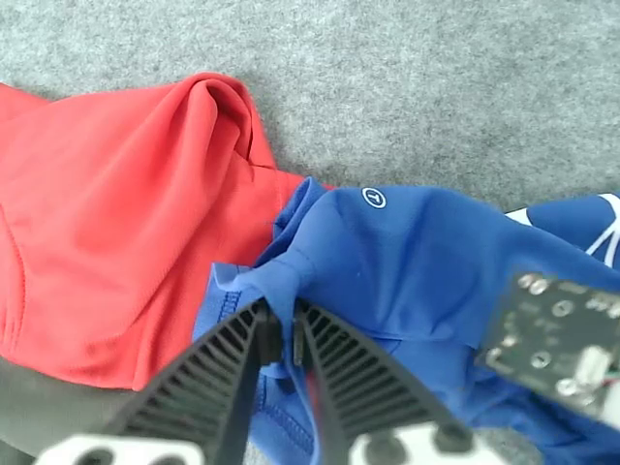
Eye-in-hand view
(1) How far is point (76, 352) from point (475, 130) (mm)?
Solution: 237 mm.
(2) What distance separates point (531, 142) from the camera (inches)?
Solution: 9.7 in.
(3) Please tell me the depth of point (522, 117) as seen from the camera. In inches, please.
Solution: 9.8 in.
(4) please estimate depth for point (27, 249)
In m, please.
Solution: 0.208 m.
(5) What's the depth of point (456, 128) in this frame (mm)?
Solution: 255 mm.
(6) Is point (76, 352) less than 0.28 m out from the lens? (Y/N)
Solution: Y.
